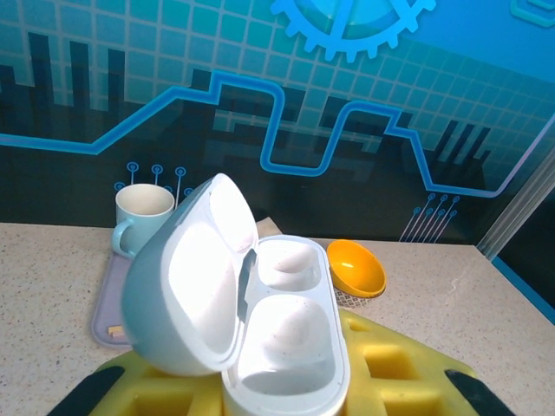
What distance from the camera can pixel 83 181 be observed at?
0.53 metres

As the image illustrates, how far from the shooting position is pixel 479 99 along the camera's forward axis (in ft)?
2.05

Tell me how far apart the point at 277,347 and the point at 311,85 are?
20.36 inches

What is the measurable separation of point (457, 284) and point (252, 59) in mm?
611

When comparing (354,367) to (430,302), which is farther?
(430,302)

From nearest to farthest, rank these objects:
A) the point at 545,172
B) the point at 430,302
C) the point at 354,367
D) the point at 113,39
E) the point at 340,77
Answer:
1. the point at 354,367
2. the point at 113,39
3. the point at 340,77
4. the point at 430,302
5. the point at 545,172

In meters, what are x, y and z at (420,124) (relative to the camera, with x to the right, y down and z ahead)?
(0.265, -0.155, 0.625)

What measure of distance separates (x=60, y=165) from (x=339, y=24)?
0.46m

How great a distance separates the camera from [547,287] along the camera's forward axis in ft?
2.52

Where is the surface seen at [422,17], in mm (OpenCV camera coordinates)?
(222, -290, 511)

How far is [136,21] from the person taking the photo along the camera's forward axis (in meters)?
0.42

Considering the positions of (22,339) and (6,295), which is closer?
(22,339)

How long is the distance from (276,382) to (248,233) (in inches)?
1.60

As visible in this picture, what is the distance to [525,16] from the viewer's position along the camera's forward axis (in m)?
0.55

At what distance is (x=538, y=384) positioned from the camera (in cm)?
54.8

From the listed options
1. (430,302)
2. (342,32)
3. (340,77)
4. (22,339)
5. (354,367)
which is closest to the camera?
(354,367)

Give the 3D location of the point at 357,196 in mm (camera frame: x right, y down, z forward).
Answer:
(164, -23, 691)

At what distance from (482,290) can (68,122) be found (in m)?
0.83

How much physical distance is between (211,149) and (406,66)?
1.141ft

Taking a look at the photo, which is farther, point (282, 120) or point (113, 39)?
point (282, 120)

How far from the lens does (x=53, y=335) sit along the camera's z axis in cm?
40.9

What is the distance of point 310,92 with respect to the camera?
53.6 cm

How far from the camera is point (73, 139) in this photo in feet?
1.60
